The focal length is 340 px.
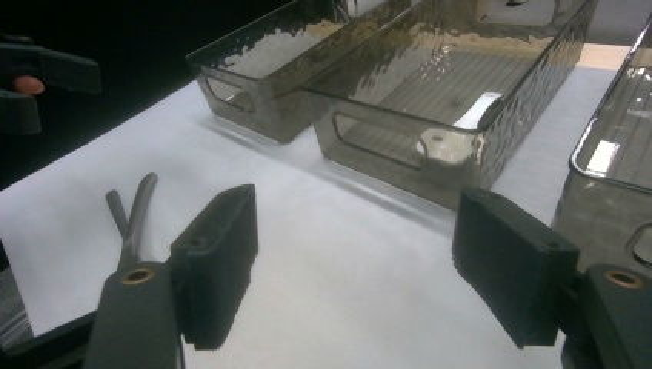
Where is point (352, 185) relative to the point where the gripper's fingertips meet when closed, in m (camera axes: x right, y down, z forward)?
(0.015, -0.006, 0.179)

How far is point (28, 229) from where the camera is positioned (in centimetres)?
34.8

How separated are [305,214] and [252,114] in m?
0.143

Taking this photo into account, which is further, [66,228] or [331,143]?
[66,228]

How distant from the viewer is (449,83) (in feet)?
1.207

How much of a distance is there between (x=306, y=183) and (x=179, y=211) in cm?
12.6

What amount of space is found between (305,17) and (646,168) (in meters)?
0.441

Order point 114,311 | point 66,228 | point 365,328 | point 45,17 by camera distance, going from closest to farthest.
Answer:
point 114,311, point 365,328, point 66,228, point 45,17

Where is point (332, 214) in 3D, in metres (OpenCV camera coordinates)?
(0.006, 0.024, 0.273)

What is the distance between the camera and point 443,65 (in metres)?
0.400

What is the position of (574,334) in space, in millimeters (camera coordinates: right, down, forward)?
(48, 29, 64)

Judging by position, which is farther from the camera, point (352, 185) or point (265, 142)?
point (265, 142)

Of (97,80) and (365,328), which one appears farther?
(97,80)

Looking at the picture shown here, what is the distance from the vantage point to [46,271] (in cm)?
29.8

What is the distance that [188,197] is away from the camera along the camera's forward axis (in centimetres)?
32.8

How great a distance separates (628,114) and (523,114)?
10.5cm

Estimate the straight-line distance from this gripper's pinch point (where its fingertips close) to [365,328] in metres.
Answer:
0.122

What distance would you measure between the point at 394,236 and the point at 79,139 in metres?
0.526

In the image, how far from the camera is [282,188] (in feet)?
1.011

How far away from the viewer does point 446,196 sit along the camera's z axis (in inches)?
9.47

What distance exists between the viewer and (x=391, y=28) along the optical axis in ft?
1.127

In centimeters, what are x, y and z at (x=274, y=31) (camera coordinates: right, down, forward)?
(-7.2, -21.6, 46.9)

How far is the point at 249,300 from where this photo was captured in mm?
233

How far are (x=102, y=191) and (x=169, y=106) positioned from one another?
0.549 feet

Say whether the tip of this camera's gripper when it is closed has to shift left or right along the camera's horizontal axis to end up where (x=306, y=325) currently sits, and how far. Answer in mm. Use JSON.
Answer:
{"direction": "left", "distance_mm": 21}

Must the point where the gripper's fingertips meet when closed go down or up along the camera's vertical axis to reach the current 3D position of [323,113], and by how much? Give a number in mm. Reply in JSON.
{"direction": "up", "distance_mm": 66}

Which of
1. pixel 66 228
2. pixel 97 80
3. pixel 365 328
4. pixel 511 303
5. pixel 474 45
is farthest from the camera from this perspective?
pixel 474 45
